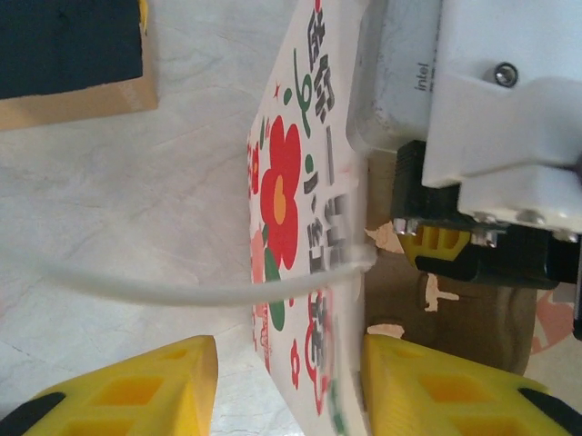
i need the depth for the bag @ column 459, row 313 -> About 17.8 cm.
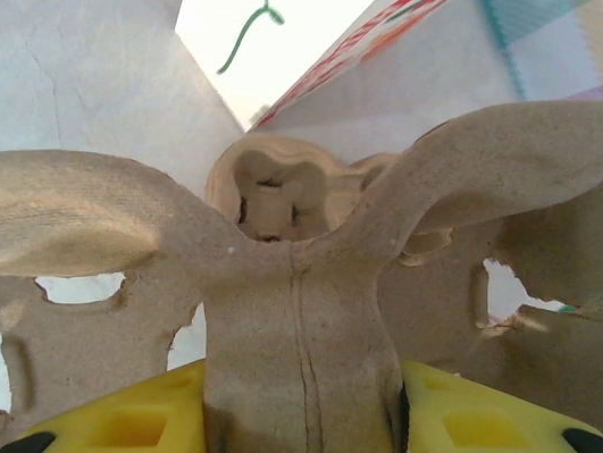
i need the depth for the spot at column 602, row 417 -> About 12.0 cm.
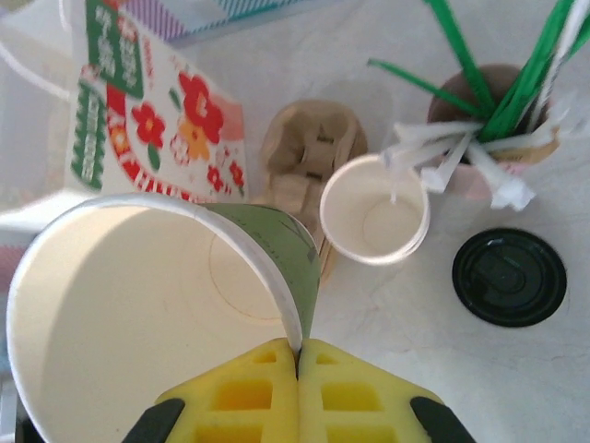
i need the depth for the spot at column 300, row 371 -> About 7.2 cm.
